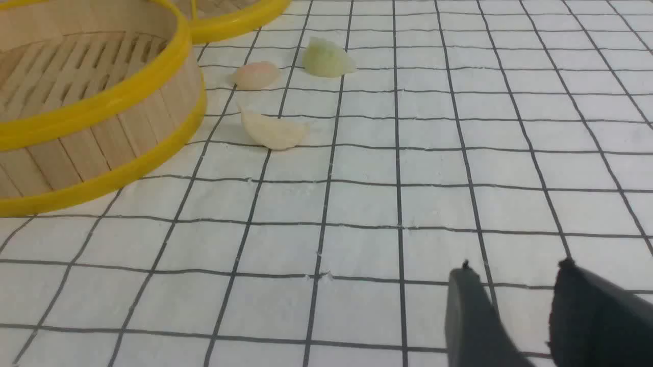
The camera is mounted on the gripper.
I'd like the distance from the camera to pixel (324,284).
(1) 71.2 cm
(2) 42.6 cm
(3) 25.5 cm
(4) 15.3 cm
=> (3)
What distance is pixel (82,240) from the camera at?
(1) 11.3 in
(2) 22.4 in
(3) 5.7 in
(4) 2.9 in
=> (1)
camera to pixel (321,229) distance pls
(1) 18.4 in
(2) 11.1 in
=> (2)
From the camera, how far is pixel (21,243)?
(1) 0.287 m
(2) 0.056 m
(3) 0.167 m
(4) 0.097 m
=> (1)
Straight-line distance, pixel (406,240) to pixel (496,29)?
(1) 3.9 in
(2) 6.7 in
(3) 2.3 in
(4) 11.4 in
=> (4)
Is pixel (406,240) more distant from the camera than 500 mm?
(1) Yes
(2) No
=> (2)
